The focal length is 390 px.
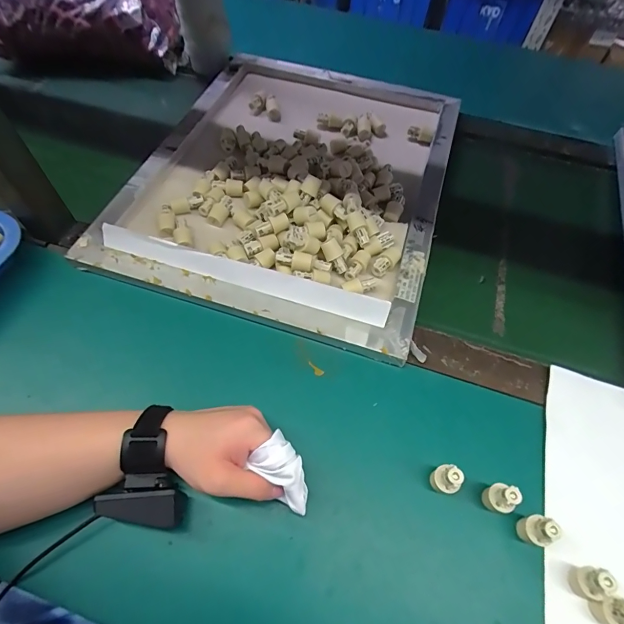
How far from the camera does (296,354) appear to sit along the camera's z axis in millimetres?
432

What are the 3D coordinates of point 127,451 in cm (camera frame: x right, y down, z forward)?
(-15.4, 11.7, 32.2)

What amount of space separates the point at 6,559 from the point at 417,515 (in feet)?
1.19

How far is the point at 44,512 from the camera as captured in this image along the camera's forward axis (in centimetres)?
32.4

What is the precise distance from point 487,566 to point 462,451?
9.6 centimetres

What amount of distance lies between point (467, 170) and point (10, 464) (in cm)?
65.4

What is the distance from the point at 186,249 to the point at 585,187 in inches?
24.61

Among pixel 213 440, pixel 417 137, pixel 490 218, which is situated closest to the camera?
pixel 213 440

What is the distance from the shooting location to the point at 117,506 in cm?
32.2

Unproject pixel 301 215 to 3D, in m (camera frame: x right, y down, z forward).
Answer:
(-0.013, -0.122, 0.487)

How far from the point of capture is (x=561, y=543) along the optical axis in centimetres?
35.4

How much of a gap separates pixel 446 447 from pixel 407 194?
0.34 meters

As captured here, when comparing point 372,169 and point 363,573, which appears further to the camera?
point 372,169

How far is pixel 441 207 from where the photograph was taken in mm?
535

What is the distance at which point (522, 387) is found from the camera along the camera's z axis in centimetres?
42.3

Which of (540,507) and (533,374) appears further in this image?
(533,374)

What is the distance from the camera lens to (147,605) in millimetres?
321

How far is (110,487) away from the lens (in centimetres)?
33.2

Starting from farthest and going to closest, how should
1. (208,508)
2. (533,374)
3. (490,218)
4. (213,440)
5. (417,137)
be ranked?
(417,137) > (490,218) > (533,374) > (208,508) > (213,440)

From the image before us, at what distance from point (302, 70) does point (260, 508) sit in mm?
731

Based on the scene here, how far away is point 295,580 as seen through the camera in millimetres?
331

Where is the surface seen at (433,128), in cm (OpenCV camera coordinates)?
(19.6, -29.6, 62.3)

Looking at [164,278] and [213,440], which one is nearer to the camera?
[213,440]
